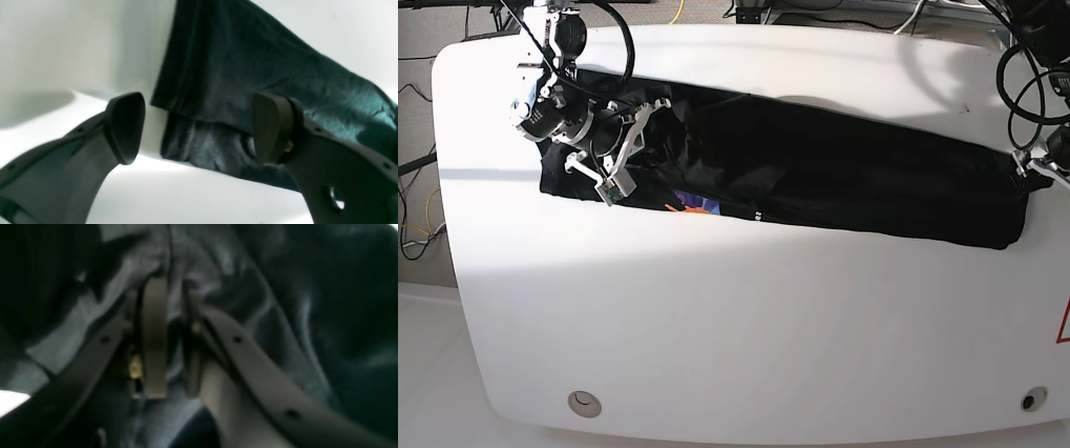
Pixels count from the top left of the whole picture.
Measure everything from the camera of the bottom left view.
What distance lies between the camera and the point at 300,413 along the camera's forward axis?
2.41 inches

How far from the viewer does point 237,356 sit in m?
0.076

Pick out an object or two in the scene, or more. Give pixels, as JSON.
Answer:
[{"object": "T-shirt", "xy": [353, 298]}]

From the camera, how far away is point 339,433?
0.188 ft

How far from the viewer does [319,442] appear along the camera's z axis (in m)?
0.054

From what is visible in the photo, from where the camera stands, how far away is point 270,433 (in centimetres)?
5.9

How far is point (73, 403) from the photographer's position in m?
0.058

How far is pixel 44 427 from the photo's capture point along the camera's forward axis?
0.051 meters
